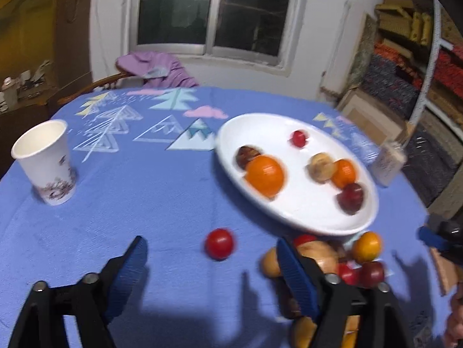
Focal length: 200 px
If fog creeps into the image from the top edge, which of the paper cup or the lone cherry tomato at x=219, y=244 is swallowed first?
the paper cup

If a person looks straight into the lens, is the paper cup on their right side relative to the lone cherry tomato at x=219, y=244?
yes

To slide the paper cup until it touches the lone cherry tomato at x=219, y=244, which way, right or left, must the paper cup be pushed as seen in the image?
right

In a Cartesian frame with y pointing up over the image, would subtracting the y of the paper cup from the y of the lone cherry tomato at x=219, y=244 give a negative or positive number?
negative

